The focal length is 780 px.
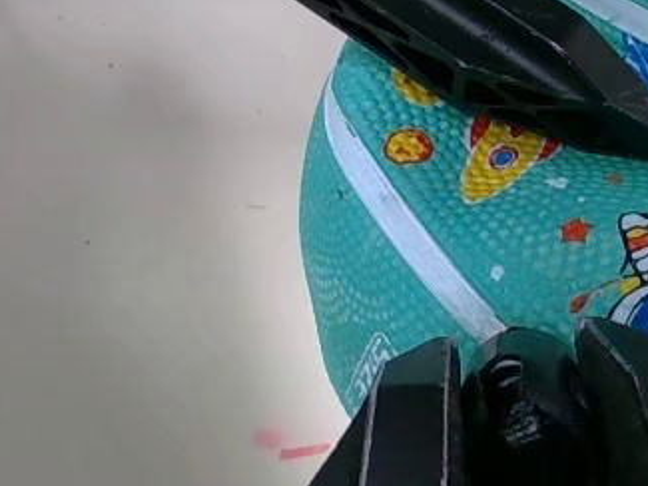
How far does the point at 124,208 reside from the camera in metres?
0.305

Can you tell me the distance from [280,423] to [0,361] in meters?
0.091

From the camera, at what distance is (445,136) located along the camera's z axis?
0.142 metres

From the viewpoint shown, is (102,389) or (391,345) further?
(102,389)

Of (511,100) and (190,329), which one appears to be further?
(190,329)

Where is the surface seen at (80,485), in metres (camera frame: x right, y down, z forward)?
(-0.071, 0.071, 0.235)

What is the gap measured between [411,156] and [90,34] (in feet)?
0.882

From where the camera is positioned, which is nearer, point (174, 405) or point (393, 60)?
point (393, 60)

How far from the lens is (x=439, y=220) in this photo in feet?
0.450

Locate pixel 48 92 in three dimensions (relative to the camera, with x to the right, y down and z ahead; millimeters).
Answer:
(-112, -61, 346)

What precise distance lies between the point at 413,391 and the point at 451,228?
0.058 meters

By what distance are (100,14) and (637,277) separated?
0.325 meters

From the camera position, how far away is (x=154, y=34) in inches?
14.78

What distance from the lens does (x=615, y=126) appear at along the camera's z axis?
121mm

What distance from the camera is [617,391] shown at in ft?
0.260

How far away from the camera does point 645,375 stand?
0.075 metres

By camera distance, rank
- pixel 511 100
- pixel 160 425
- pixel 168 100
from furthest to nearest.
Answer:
pixel 168 100, pixel 160 425, pixel 511 100

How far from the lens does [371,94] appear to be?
0.154 m

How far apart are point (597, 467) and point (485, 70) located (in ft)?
0.237

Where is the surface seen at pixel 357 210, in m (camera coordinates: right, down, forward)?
(0.007, -0.006, 0.148)

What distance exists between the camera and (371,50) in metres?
0.154

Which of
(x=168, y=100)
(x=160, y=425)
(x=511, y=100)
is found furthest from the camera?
(x=168, y=100)

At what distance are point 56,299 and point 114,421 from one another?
5.2 centimetres
